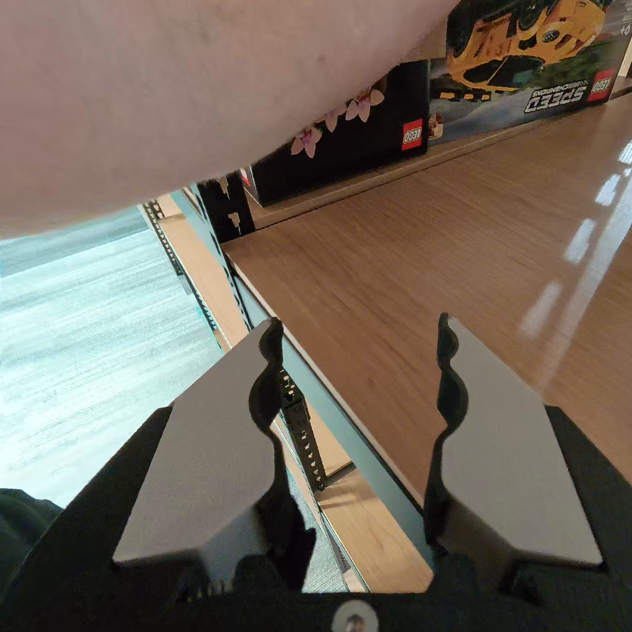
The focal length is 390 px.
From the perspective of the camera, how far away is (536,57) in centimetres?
40.8

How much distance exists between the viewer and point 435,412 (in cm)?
19.2

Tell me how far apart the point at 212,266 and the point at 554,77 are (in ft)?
3.360

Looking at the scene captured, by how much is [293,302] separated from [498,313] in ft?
0.446

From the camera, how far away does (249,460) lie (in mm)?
76

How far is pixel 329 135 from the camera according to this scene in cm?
35.9

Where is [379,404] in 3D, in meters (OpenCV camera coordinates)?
(0.035, 0.048, 0.201)

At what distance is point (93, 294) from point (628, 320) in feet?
8.713

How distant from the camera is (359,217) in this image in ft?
1.136

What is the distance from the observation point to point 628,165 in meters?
0.356

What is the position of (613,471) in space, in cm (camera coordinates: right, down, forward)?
(5.8, 3.0, 6.6)

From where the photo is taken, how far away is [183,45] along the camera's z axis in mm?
133

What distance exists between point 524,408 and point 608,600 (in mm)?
42

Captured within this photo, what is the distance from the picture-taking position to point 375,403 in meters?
0.201

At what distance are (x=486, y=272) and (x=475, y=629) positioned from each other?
25.8 centimetres

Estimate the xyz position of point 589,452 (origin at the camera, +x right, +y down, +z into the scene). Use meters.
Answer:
(0.056, 0.028, 0.071)

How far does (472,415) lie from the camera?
8.2cm
